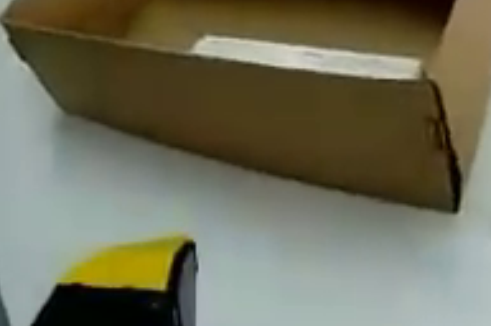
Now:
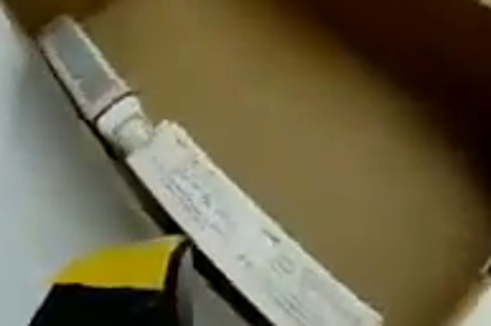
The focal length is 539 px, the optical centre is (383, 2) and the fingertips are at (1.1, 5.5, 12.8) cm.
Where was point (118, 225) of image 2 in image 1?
[161, 182]
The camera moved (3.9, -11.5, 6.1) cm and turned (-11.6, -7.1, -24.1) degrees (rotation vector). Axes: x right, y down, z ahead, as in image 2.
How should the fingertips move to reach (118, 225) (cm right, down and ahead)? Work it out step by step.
Same point in image 1: (161, 182)
Lens distortion: too large to triangulate
Estimated depth ≈ 23.1 cm
Right of the camera ≈ -13.3 cm
Down from the camera ≈ 11.2 cm
From the fingertips = (right, down, depth) - fingertips = (-13.3, 11.2, 23.1) - (1.1, 5.5, 12.8) = (-14.4, 5.7, 10.3) cm
Between the fingers? no
